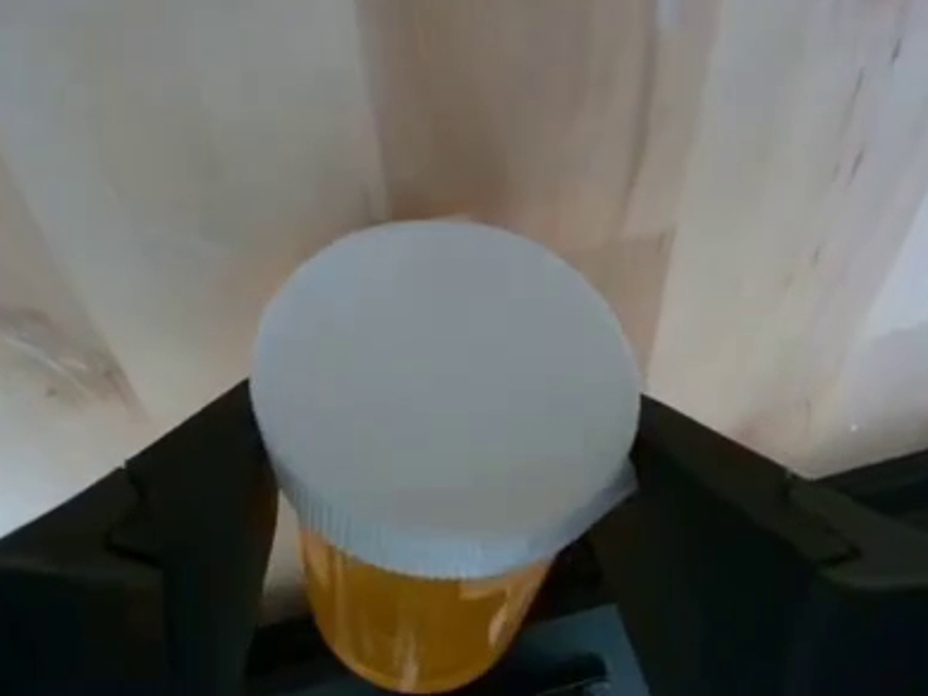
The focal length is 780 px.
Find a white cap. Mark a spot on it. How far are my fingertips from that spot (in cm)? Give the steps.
Where the fingertips would meet: at (431, 406), depth ≈ 10.9 cm
White cap: at (446, 386), depth ≈ 8.5 cm
Ahead = object depth - fingertip depth = 8.5 - 10.9 = -2.4 cm
Right of the fingertips ≈ -0.1 cm
Down from the fingertips ≈ -0.6 cm
Straight-line distance = sqrt(ahead^2 + right^2 + down^2) = sqrt((-2.4)^2 + (-0.1)^2 + (-0.6)^2) = 2.5 cm
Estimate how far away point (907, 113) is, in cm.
11.2
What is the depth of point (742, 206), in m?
0.119
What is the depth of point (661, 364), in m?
0.143
